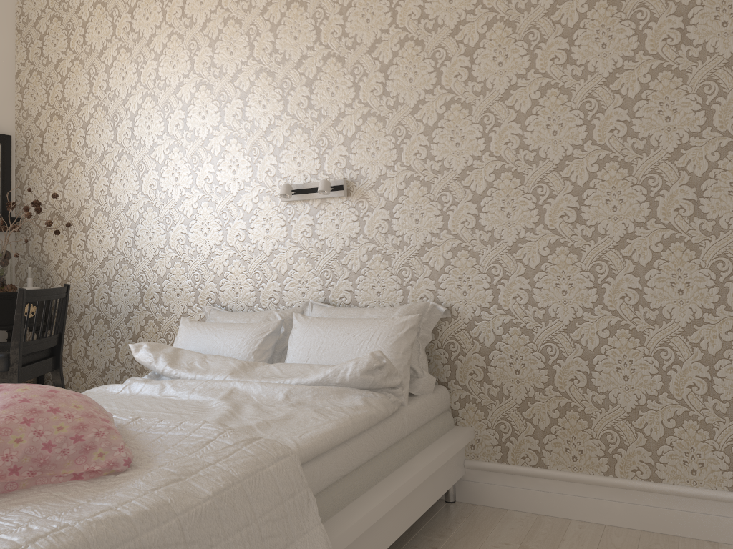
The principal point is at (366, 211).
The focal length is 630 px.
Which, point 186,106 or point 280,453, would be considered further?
point 186,106

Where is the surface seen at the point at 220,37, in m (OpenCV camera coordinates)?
(-0.71, -0.84, 3.06)

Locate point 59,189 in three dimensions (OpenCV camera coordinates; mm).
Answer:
(-1738, -120, 3579)

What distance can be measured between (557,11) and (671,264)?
98cm

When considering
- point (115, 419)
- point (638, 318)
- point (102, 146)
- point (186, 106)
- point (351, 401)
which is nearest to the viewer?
point (115, 419)

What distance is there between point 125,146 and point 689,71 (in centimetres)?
266

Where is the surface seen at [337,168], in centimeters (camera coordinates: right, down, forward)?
(-12, -18, 272)

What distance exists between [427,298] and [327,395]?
0.67m

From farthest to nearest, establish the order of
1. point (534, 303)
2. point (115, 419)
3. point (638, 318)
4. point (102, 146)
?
1. point (102, 146)
2. point (534, 303)
3. point (638, 318)
4. point (115, 419)

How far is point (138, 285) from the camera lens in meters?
3.25

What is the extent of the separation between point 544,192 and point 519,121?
0.29 meters

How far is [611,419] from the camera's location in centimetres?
216

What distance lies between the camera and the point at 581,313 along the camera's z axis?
2220mm

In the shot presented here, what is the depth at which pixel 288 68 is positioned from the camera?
2.86 m

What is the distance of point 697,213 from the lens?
2064 mm

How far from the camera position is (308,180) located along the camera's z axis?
2.79 meters

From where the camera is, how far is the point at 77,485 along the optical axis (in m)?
1.26

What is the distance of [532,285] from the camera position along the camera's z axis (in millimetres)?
2304

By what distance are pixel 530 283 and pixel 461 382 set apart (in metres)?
0.47

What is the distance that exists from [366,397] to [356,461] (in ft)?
0.74

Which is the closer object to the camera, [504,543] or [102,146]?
[504,543]

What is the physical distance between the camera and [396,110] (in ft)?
8.52
